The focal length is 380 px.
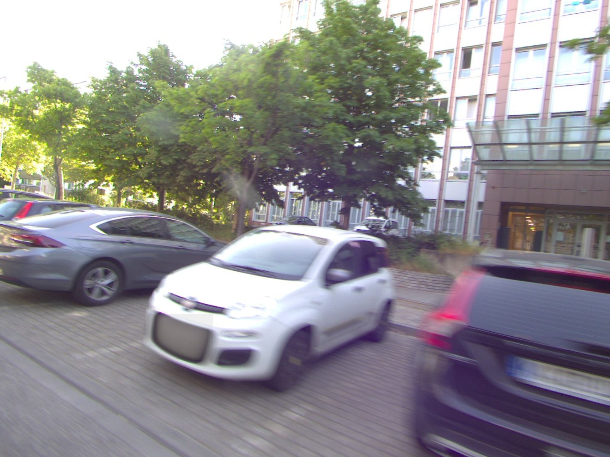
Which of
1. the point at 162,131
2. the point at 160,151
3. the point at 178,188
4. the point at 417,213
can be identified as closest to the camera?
the point at 417,213

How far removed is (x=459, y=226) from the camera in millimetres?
24893

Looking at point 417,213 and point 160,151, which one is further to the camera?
point 160,151

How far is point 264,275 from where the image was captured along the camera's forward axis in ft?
12.5

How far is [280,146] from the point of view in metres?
11.1

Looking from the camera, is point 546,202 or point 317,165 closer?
point 317,165

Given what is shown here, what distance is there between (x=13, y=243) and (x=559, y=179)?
19709 mm

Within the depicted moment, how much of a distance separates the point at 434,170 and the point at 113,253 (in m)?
24.1

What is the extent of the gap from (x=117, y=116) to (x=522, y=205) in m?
20.9

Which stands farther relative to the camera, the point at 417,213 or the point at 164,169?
the point at 164,169

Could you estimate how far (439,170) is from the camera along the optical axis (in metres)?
26.1

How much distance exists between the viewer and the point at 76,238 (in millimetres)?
5584

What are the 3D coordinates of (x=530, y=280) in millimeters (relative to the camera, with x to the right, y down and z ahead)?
(1315, 293, 2102)

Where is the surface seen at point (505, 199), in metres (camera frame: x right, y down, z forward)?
(9.98, -1.37, 18.12)

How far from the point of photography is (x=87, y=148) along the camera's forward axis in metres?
18.4

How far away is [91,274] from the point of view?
5653 mm

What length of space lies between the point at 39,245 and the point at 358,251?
4225 mm

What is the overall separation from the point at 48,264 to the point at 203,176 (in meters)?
14.4

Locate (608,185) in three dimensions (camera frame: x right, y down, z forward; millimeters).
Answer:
(13360, -1834, 15799)

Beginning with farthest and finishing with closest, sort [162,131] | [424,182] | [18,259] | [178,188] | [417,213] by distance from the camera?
[424,182] → [178,188] → [162,131] → [417,213] → [18,259]

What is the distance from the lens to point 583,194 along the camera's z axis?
16316mm

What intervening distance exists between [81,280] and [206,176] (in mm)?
12595

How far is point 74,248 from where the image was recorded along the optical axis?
5518 millimetres
